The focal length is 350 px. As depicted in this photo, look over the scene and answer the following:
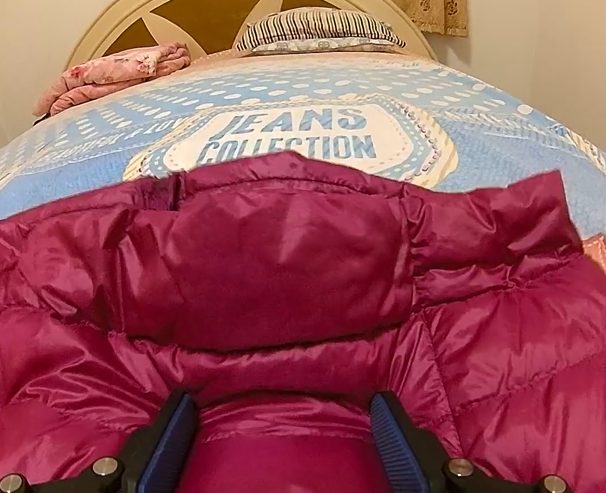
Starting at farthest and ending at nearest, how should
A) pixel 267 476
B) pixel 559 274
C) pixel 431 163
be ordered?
pixel 431 163 → pixel 559 274 → pixel 267 476

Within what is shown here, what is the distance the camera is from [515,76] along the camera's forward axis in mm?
1434

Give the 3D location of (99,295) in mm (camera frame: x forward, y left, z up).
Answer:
(112, 75, -16)

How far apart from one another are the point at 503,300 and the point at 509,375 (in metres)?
0.034

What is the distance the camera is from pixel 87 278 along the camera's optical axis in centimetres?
11.3

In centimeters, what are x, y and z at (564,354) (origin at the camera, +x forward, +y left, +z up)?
(9.8, -10.0, -3.5)

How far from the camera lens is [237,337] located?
0.364ft

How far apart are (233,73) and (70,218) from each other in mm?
834

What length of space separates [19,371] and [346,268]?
0.131 metres

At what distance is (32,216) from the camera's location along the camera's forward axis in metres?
0.144

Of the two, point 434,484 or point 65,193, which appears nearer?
point 434,484

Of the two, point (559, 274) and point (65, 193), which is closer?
point (559, 274)

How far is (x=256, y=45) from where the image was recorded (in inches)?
44.96

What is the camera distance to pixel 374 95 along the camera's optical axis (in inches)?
19.23

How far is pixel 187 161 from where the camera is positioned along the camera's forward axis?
32.3 centimetres

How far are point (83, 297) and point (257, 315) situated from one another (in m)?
0.068

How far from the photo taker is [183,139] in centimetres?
37.8

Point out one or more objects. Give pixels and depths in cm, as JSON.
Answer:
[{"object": "folded pink blanket", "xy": [113, 71], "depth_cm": 95.6}, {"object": "striped pillow", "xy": [322, 30], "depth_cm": 113.1}, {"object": "magenta puffer jacket", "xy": [276, 280], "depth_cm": 10.9}, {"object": "bed cover", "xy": [473, 106], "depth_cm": 47.7}]
